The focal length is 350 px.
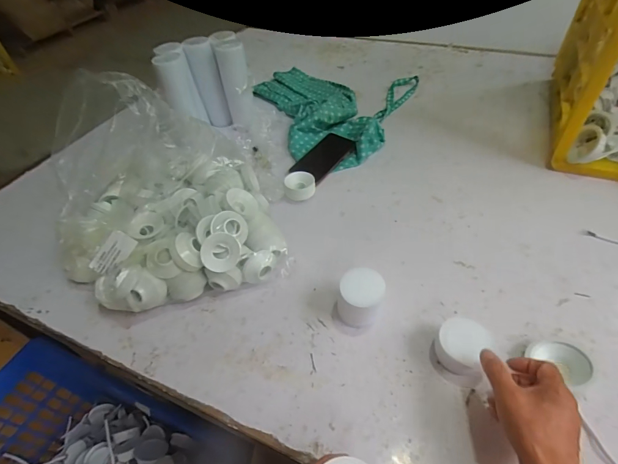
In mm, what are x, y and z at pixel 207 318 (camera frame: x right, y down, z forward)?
(-153, 131, 528)

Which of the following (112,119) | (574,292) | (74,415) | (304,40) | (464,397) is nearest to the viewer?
(464,397)

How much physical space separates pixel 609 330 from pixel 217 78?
87.3 cm

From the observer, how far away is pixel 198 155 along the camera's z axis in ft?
1.972

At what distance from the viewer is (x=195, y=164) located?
1.930ft

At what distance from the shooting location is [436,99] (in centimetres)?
89.5

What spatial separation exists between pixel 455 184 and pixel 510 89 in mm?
426

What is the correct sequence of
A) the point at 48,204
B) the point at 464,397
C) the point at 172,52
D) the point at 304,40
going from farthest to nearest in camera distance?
the point at 304,40 > the point at 48,204 > the point at 172,52 > the point at 464,397

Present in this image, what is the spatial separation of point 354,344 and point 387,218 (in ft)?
0.831

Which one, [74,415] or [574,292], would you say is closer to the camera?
[574,292]

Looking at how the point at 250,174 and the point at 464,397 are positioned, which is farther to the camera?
the point at 250,174

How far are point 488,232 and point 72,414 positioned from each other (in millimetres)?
1215

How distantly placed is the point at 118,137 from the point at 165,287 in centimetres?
28.5

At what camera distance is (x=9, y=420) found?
0.867 m

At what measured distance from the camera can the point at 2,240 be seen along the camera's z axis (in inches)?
28.10

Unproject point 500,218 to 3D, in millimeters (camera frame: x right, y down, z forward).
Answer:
(338, -24, 607)

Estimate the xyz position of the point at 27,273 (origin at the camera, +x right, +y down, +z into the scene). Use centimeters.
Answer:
(-53.9, 8.0, 67.5)

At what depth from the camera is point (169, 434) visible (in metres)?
0.855

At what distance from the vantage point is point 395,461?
1.254ft

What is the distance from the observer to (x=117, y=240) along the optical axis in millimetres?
529

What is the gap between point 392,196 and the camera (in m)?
0.674

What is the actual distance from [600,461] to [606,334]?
0.548 ft

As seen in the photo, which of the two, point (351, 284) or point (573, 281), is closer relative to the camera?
point (351, 284)
